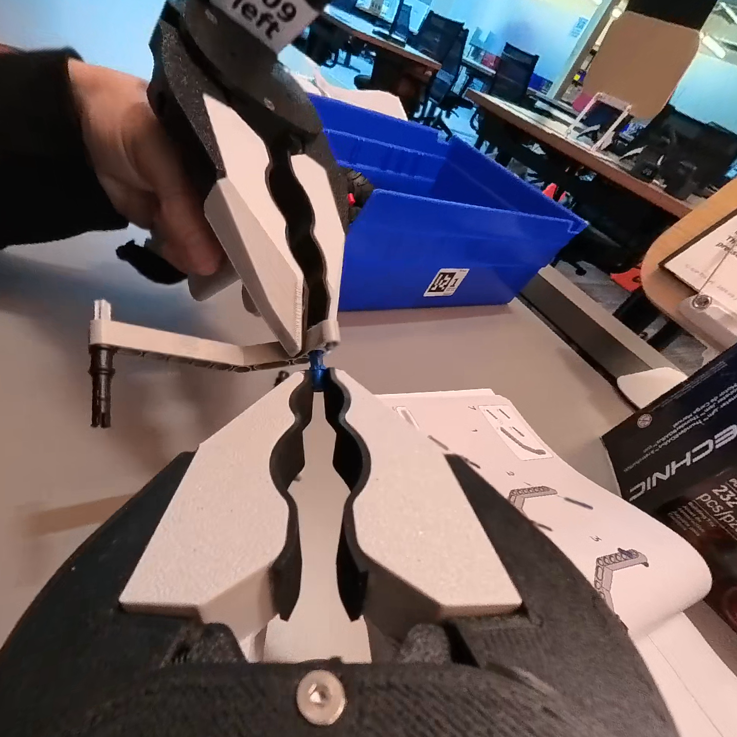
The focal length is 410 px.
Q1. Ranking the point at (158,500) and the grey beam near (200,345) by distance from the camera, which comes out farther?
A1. grey beam near (200,345)

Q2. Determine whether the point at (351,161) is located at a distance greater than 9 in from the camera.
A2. yes

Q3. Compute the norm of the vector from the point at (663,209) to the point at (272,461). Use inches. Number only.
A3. 76.6

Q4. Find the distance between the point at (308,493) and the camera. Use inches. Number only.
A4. 8.2

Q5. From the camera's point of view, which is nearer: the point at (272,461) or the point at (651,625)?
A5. point at (272,461)

